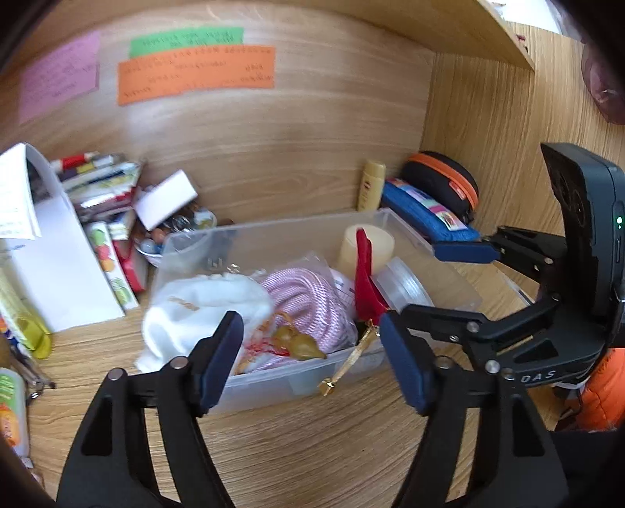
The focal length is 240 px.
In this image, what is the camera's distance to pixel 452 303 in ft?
0.647

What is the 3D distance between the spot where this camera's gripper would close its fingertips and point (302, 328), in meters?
0.019

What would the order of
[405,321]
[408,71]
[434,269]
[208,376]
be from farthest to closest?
[408,71], [434,269], [405,321], [208,376]

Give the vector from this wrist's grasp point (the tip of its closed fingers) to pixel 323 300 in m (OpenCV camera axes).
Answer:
(0.007, -0.005, 0.021)

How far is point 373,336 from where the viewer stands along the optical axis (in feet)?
0.461

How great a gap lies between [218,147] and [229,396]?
28.8 cm

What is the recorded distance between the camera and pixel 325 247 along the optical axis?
0.926 ft

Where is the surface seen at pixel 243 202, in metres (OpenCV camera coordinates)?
(-0.104, -0.075, 0.344)

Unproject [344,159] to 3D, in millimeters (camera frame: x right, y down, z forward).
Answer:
(55, -159, 386)

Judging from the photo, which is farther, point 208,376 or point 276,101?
point 276,101

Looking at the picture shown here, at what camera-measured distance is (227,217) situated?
34.4 cm

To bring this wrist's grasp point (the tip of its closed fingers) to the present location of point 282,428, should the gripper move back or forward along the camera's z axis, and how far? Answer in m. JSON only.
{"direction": "forward", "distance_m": 0.019}

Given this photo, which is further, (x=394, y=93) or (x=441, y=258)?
(x=394, y=93)

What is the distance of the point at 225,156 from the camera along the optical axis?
0.293 m

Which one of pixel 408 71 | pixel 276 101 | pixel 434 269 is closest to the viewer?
pixel 434 269

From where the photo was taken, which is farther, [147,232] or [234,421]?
[147,232]

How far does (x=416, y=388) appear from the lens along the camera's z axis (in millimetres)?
65

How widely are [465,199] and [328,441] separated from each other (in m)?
0.377

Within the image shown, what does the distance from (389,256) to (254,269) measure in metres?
0.152

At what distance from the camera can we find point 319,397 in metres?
0.174

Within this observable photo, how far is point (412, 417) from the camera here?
0.158 metres

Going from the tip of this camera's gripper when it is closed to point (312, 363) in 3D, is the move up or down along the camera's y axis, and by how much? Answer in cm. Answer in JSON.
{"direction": "down", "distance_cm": 2.7}

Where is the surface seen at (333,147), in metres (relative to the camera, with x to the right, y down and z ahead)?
(0.034, -0.171, 0.363)

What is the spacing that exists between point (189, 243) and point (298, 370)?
173mm

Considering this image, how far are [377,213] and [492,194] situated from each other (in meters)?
0.242

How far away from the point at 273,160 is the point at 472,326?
320mm

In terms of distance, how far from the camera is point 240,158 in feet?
1.001
